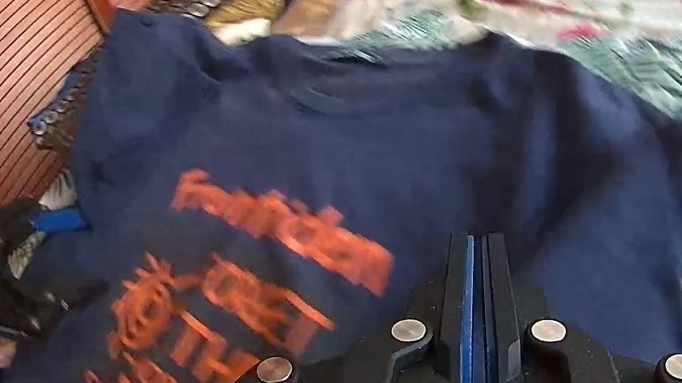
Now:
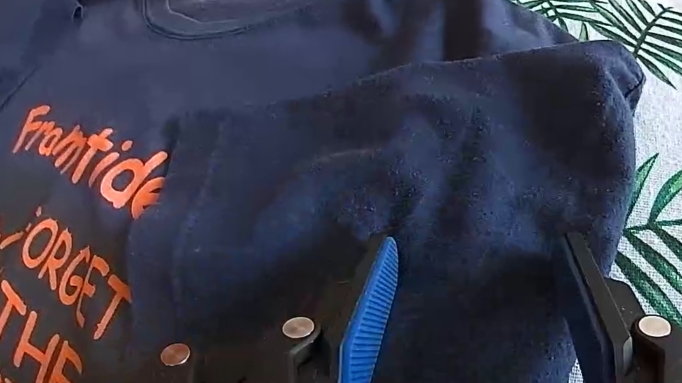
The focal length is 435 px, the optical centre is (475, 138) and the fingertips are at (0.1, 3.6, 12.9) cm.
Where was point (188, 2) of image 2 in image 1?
[326, 82]
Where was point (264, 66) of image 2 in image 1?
[410, 136]
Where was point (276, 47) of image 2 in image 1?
[415, 121]
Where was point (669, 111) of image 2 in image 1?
out of view
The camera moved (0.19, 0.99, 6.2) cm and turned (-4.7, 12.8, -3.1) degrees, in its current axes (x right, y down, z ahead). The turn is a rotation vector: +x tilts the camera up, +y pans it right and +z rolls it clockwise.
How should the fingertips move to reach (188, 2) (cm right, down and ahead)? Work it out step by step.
In image 1: (326, 82)
Lens distortion: too large to triangulate
Depth ≈ 22.1 cm
Right of the camera ≈ -18.1 cm
Down from the camera ≈ -8.6 cm
Offset = (right, down, depth) - fingertips = (-18.1, -8.6, 22.1) - (0.1, 3.6, 12.9) = (-18.2, -12.2, 9.2) cm
Between the fingers? no
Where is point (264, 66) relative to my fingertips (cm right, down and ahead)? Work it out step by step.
In image 1: (410, 136)
Lens distortion: too large to triangulate
Depth ≈ 18.2 cm
Right of the camera ≈ -9.7 cm
Down from the camera ≈ -3.3 cm
Offset = (right, down, depth) - fingertips = (-9.7, -3.3, 18.2) - (0.1, 3.6, 12.9) = (-9.8, -6.9, 5.3) cm
Between the fingers? no
